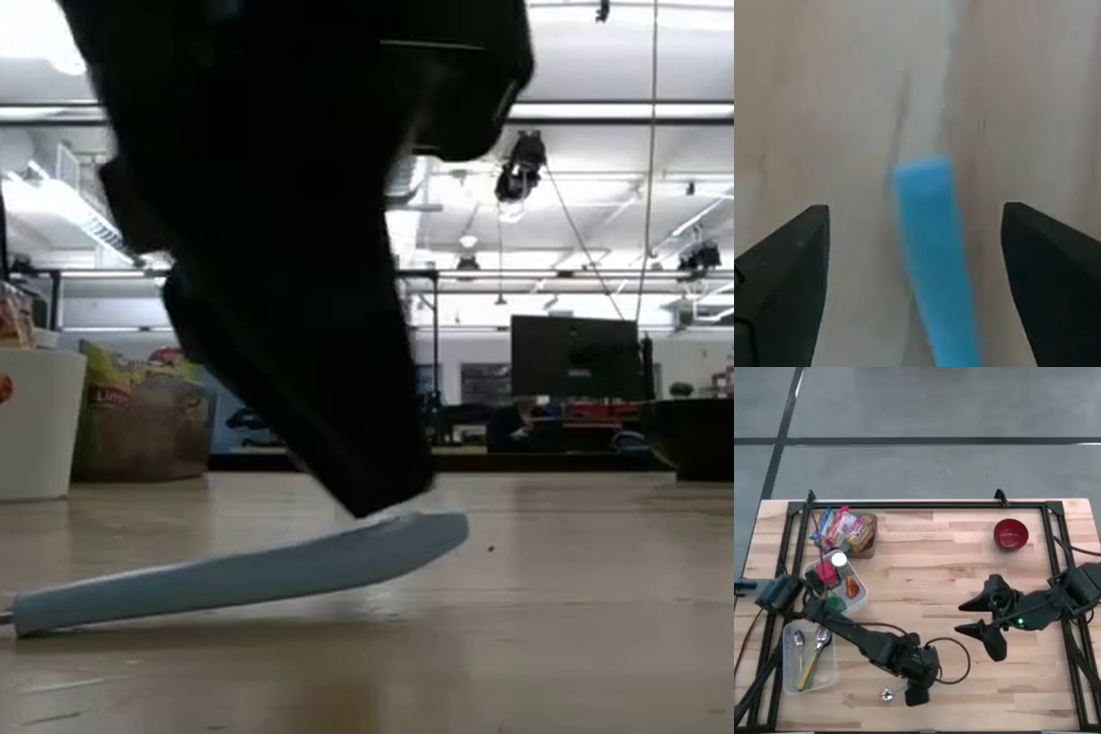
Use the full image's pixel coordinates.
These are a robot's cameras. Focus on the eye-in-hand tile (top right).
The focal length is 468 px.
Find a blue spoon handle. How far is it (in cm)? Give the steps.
Position in the image: (933, 259)
Endpoints: (909, 283), (968, 273)
Size in pixels = sqrt((968 - 909)^2 + (283 - 273)^2) = 60 px
True size ≈ 1.6 cm
Depth = focal length * true size / size in pixels = 468 * 1.6 / 60 = 12.5 cm
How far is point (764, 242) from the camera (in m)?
0.084
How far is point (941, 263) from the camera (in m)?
0.127
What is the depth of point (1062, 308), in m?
0.079
